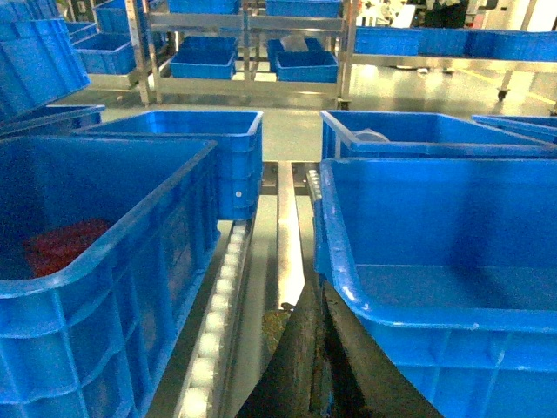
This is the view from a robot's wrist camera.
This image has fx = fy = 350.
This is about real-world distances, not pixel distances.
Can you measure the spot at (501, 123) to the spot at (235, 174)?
69.0 centimeters
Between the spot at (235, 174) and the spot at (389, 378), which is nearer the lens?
The spot at (389, 378)
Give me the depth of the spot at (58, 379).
19.6 centimeters
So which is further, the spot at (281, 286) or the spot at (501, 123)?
The spot at (501, 123)
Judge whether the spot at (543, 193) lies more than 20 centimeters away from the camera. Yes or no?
Yes
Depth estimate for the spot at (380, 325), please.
16.8 centimeters
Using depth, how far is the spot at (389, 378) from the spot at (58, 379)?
20.5 centimeters
